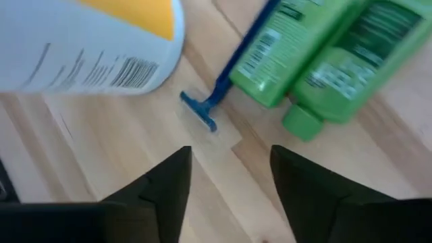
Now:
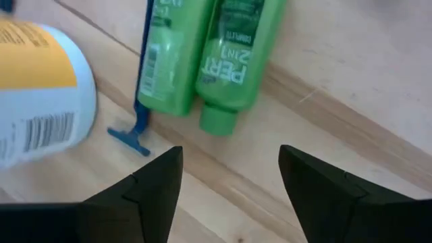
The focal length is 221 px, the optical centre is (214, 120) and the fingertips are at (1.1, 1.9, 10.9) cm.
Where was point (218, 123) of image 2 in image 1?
[304, 126]
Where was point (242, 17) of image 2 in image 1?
[382, 37]
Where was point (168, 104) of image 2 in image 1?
[263, 91]
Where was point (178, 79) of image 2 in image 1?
[283, 72]
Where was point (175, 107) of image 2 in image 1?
[267, 97]
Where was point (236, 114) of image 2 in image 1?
[322, 124]
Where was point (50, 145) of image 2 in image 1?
[127, 87]
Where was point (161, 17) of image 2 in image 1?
[295, 9]
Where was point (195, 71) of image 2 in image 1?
[300, 70]
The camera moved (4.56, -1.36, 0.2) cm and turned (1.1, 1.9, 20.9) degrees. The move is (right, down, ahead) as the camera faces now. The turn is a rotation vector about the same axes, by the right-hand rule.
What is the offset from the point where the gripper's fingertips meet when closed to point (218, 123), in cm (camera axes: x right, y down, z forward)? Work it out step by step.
Same point in image 1: (304, 126)
Lens distortion: small
With the camera's turn undone = (304, 126) rotated by (-1.1, -1.9, -20.9) degrees = (293, 99)
Disparity in x = 293 - 218 = 75 px
Pixels from centre = 293 - 214 = 79 px
Depth = (focal length × move right - pixels from centre × move ahead) / disparity = (221 × 4.56 - 79 × 0.2) / 75 = (1007.76 - 15.8) / 75 = 991.96 / 75 = 13.2 cm
Right of the camera = (x - centre x) × depth / focal length = (218 - 214) × 13.2 / 221 = 0.2 cm
Down from the camera = (y - centre y) × depth / focal length = (123 - 120) × 13.2 / 221 = 0.2 cm
Offset = (right, down, depth) - fingertips = (0.2, 0.2, 13.2) - (1.1, 1.9, 10.9) = (-0.9, -1.7, 2.3) cm
Between the fingers? no
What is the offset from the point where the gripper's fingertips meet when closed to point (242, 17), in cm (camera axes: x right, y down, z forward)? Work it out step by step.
Same point in image 1: (382, 37)
Lens distortion: small
With the camera's turn undone = (382, 37) rotated by (-1.1, -1.9, -20.9) degrees = (331, -8)
Disparity in x = 331 - 242 = 89 px
Pixels from centre = 331 - 214 = 117 px
Depth = (focal length × move right - pixels from centre × move ahead) / disparity = (221 × 4.56 - 117 × 0.2) / 89 = (1007.76 - 23.4) / 89 = 984.36 / 89 = 11.1 cm
Right of the camera = (x - centre x) × depth / focal length = (242 - 214) × 11.1 / 221 = 1.4 cm
Down from the camera = (y - centre y) × depth / focal length = (17 - 120) × 11.1 / 221 = -5.2 cm
Offset = (right, down, depth) - fingertips = (1.4, -5.2, 11.1) - (1.1, 1.9, 10.9) = (0.3, -7.1, 0.2) cm
Between the fingers? no
